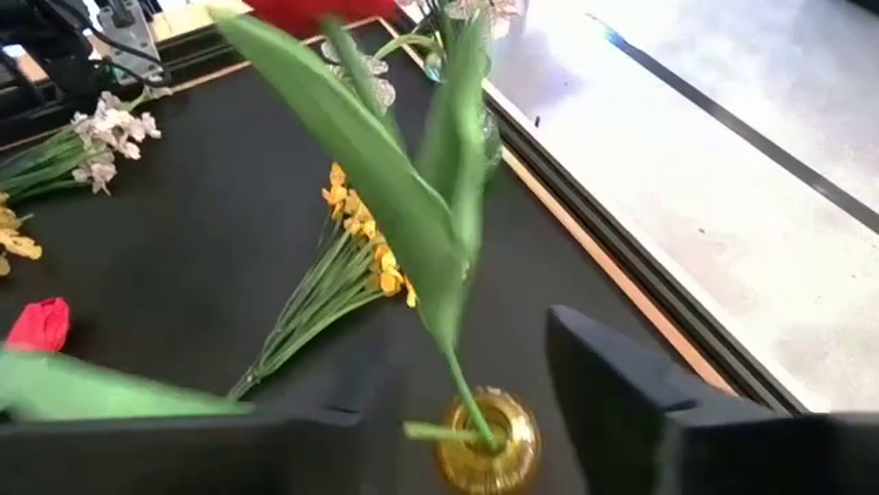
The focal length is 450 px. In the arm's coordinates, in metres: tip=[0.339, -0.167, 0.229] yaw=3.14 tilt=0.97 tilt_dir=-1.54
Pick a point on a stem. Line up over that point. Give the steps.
Stem: at (481, 426)
Where the gripper would land: (482, 450)
Gap right in the picture ~ -0.001 m
Gap up in the picture ~ 0.010 m
Picture right, in the arm's axes = (cos(yaw), sin(yaw)) = (cos(3.14), sin(3.14)) = (-1.000, 0.002)
Picture up, in the arm's axes = (-sin(yaw), cos(yaw)) = (-0.002, -1.000)
Move = gap right * picture right + gap up * picture up = -0.001 * (-1.000, 0.002) + 0.010 * (-0.002, -1.000) = (0.001, -0.010) m
Target = tip + move = (0.339, -0.167) + (0.001, -0.010) = (0.340, -0.177) m
Length of the move = sqrt(0.001**2 + (-0.010)**2) = 0.010 m
Lined up before the move (within 0.02 m)? 0.010 < 0.02, so yes
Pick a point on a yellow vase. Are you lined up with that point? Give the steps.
Yellow vase: at (484, 469)
Where the gripper would land: (482, 450)
Gap right in the picture ~ 0.000 m
Gap up in the picture ~ -0.009 m
Picture right, in the arm's axes = (cos(yaw), sin(yaw)) = (cos(3.14), sin(3.14)) = (-1.000, 0.002)
Picture up, in the arm's axes = (-sin(yaw), cos(yaw)) = (-0.002, -1.000)
Move = gap right * picture right + gap up * picture up = 0.000 * (-1.000, 0.002) + (-0.009) * (-0.002, -1.000) = (0.000, 0.009) m
Target = tip + move = (0.339, -0.167) + (0.000, 0.009) = (0.339, -0.158) m
Length of the move = sqrt(0.000**2 + 0.009**2) = 0.009 m
Lined up (within 0.02 m)? 0.009 < 0.02, so yes
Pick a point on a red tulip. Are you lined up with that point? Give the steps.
Red tulip: at (41, 327)
Where the gripper would land: (482, 450)
Gap right in the picture ~ -0.337 m
Gap up in the picture ~ 0.097 m
Picture right, in the arm's axes = (cos(yaw), sin(yaw)) = (cos(3.14), sin(3.14)) = (-1.000, 0.002)
Picture up, in the arm's axes = (-sin(yaw), cos(yaw)) = (-0.002, -1.000)
Move = gap right * picture right + gap up * picture up = -0.337 * (-1.000, 0.002) + 0.097 * (-0.002, -1.000) = (0.337, -0.098) m
Target = tip + move = (0.339, -0.167) + (0.337, -0.098) = (0.676, -0.265) m
Length of the move = sqrt(0.337**2 + (-0.098)**2) = 0.351 m
Lined up (within 0.02 m)? 0.351 >= 0.02, so no
